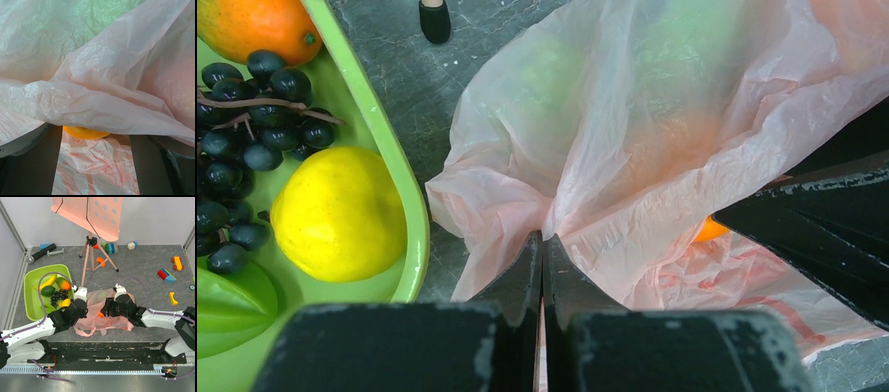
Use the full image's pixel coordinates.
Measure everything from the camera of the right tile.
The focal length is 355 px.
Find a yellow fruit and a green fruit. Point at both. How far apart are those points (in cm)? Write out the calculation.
Yellow fruit: pixel (337, 214), depth ≈ 17.2 cm
Green fruit: pixel (548, 74), depth ≈ 16.9 cm
Offset across the image ≈ 12.3 cm
Depth offset = 17.2 − 16.9 = 0.3 cm
Total distance = √(offset across the image² + depth offset²) = √(12.3² + 0.3²) = 12.3 cm
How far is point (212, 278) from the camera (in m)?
0.193
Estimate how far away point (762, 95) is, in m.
0.154
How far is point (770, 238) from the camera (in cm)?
16.0
